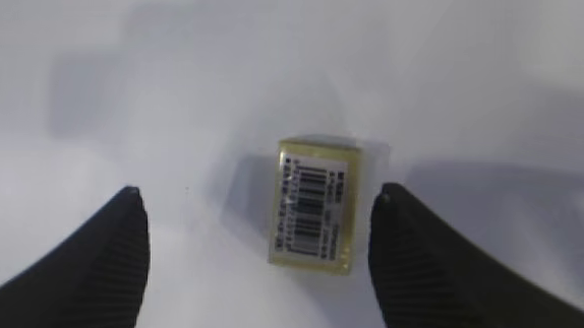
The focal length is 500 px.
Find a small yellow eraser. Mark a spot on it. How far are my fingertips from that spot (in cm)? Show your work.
Where the fingertips would meet: at (255, 198), depth ≈ 12.1 cm
Small yellow eraser: at (313, 199), depth ≈ 12.3 cm
Ahead = object depth − fingertip depth = 12.3 − 12.1 = 0.2 cm
Right of the fingertips ≈ 1.4 cm
Down from the fingertips ≈ 0.1 cm
Distance = √(ahead² + right² + down²) = √(0.2² + 1.4² + 0.1²) = 1.4 cm
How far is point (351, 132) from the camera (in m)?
0.14
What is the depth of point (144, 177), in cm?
14.7
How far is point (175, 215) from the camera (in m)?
0.15
